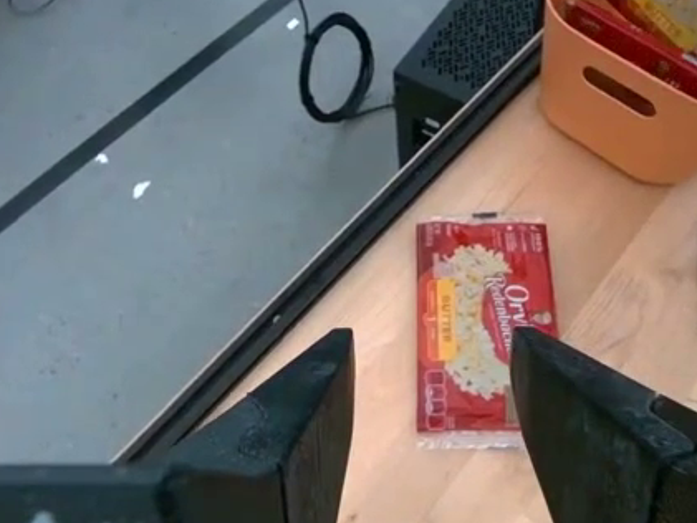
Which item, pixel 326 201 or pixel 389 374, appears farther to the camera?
pixel 326 201

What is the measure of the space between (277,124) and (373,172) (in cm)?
32.8

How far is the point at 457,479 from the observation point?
14.03 inches

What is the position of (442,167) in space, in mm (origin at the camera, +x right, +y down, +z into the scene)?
(82, -81, 457)

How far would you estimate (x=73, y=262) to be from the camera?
146.1 cm

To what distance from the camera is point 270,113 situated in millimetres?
1575

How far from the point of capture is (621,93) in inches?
14.79

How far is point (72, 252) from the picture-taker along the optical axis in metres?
1.475

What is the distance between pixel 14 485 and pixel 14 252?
1698 millimetres

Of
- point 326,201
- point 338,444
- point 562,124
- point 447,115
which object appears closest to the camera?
point 338,444

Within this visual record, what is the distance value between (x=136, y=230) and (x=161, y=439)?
1196 millimetres

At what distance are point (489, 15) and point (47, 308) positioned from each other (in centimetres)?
125.1

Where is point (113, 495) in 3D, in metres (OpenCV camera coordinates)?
(-0.015, 0.016, 0.037)

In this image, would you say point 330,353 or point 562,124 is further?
point 562,124

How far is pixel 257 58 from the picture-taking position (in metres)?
1.671

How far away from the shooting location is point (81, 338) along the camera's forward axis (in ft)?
4.507

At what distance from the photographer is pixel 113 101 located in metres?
1.674

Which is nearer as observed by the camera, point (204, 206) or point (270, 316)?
point (270, 316)

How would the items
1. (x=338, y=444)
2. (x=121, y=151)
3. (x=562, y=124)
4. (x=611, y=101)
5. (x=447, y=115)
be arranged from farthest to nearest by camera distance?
1. (x=121, y=151)
2. (x=447, y=115)
3. (x=562, y=124)
4. (x=611, y=101)
5. (x=338, y=444)

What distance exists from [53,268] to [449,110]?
1141 mm

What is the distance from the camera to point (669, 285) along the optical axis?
393 mm

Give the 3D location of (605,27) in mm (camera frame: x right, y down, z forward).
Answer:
(189, -173, 377)

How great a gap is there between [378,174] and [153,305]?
0.666m
